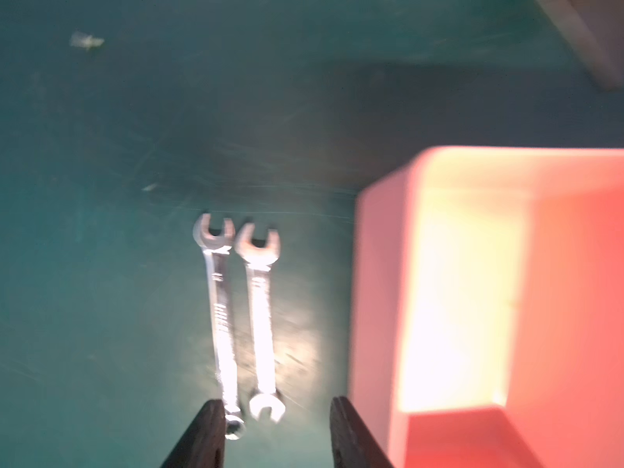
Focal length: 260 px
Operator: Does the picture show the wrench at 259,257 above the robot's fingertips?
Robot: yes
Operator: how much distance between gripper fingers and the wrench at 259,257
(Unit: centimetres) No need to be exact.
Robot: 11
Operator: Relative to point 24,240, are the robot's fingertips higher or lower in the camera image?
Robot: lower
